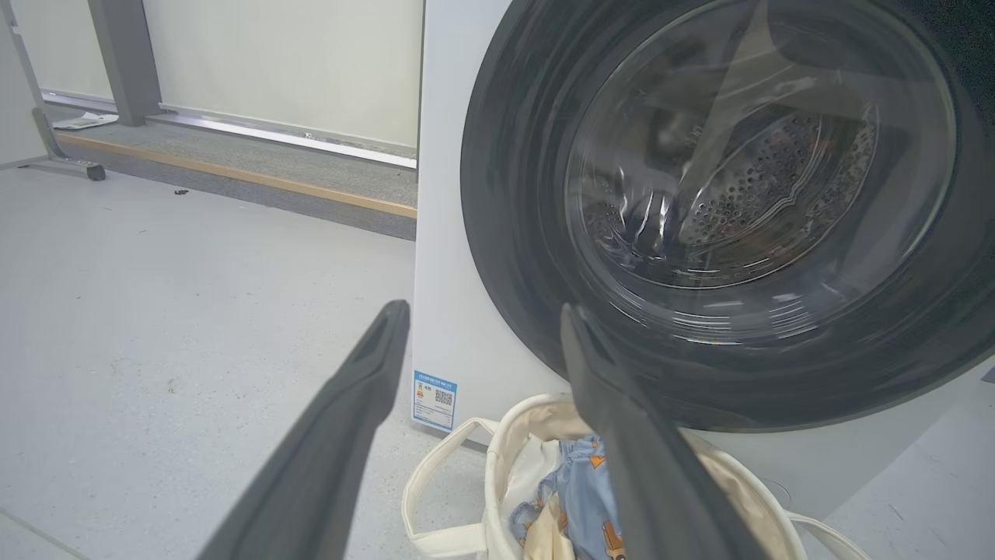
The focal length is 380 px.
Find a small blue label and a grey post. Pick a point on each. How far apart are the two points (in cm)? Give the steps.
Small blue label: pixel (433, 390), depth ~ 52.6 cm
Grey post: pixel (136, 63), depth ~ 129.1 cm
Difference in the image plane ~ 150.1 cm
Depth difference = 129.1 - 52.6 = 76.5 cm
Straight-line distance = sqrt(difference in the image plane**2 + depth difference**2) = sqrt(150.1**2 + 76.5**2) = 168.5 cm
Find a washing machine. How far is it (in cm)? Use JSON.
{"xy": [706, 164], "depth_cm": 34.1}
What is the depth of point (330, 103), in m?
1.259
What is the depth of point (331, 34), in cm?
114.5
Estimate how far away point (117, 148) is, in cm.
118.4
